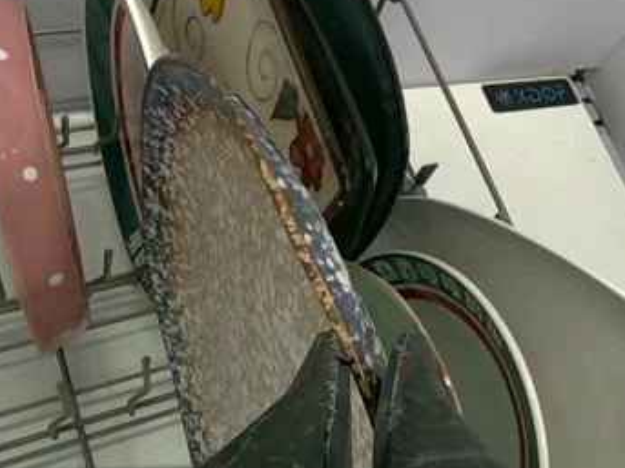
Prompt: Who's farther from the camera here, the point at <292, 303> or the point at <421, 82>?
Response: The point at <421, 82>

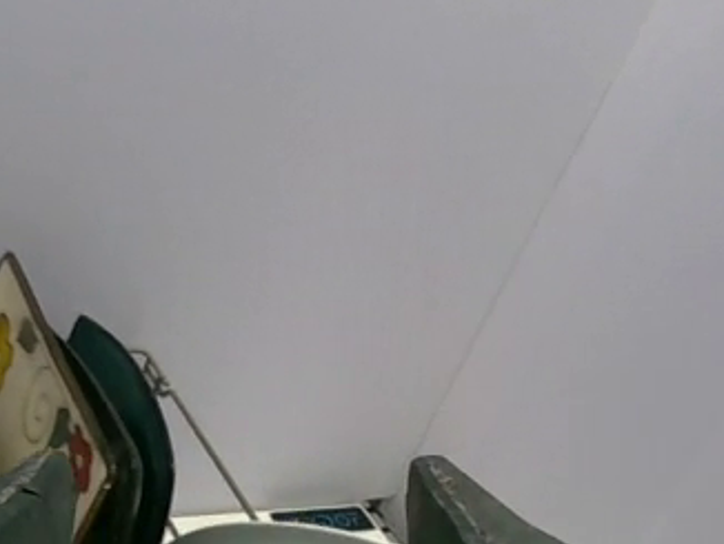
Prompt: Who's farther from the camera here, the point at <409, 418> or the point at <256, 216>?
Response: The point at <409, 418>

